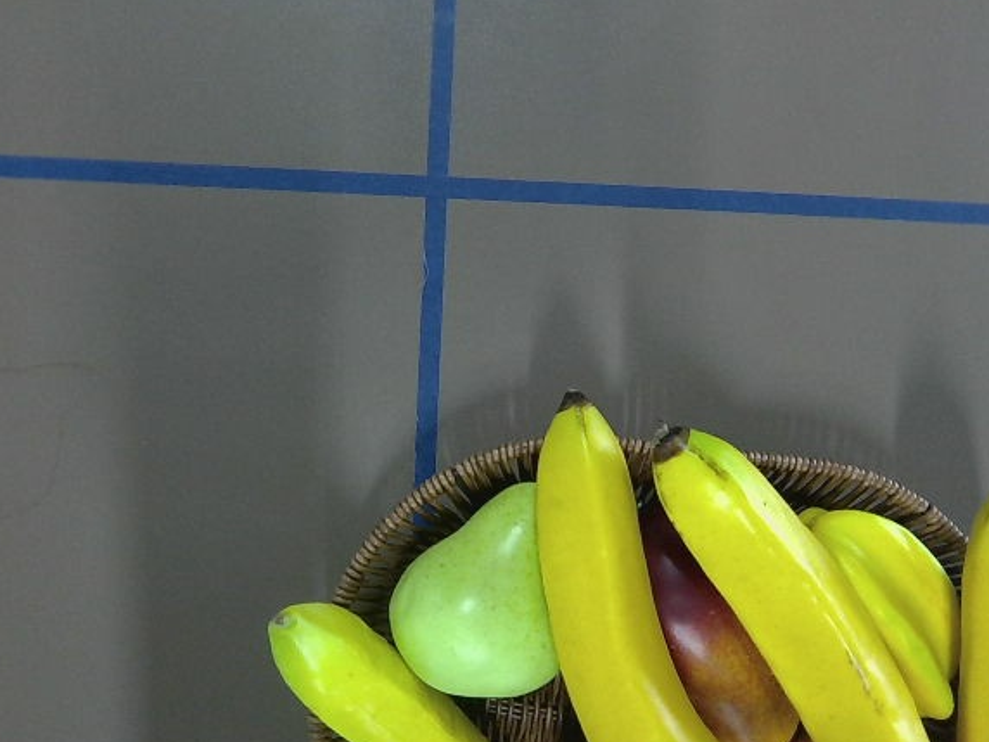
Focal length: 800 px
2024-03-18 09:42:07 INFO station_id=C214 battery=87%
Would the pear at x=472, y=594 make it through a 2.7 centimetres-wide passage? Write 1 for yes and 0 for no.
0
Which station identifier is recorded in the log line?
Station C214.
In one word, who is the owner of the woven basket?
Indeterminable.
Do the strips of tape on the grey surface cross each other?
Yes, the strips of tape cross each other.
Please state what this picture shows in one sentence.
The picture shows a woven basket holding bananas, a green pear and other fruit on a grey surface marked with crossing strips of blue tape.
